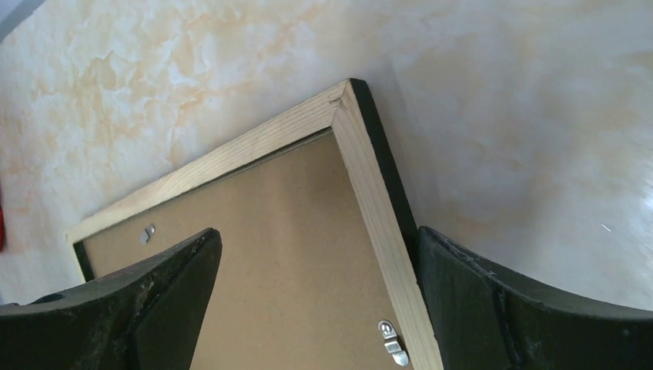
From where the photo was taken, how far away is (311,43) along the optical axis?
0.548ft

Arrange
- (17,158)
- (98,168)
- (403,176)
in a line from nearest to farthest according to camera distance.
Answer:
(403,176), (98,168), (17,158)

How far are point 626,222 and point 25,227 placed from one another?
0.592m

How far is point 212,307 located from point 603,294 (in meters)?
0.229

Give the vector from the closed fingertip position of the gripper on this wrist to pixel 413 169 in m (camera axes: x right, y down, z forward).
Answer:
(0.043, -0.028, 0.004)

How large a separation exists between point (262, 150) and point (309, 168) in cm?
2.9

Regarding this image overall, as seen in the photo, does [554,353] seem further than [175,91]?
No

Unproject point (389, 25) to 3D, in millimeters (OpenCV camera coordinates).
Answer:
(27, -71, 146)

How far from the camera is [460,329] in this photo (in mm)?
102

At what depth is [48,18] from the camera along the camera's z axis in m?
0.298

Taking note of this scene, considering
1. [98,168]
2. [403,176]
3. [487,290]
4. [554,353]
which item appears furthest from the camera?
[98,168]

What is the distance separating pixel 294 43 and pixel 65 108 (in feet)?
0.888

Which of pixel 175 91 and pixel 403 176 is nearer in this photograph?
pixel 403 176

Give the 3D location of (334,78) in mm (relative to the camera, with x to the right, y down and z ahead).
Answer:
(4, -54, 164)

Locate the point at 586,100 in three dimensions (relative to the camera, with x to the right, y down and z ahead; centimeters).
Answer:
(9.2, -3.1, 11.6)

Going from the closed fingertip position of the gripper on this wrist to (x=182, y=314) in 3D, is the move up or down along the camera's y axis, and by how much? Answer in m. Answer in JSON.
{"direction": "down", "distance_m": 0.021}

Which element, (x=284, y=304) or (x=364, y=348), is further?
(x=284, y=304)

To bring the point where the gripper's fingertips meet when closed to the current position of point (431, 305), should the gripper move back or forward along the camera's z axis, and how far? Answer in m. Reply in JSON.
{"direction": "back", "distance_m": 0.022}

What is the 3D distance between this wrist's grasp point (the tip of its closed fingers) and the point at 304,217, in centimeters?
3.5

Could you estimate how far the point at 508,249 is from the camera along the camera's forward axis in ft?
0.452

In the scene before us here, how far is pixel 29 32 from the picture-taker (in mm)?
322

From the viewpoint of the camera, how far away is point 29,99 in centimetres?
35.0

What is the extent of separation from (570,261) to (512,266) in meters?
0.020

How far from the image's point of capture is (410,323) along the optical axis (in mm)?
152

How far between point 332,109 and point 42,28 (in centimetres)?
32.7

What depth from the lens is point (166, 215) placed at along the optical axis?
25.5cm

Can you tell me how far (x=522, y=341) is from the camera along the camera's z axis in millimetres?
70
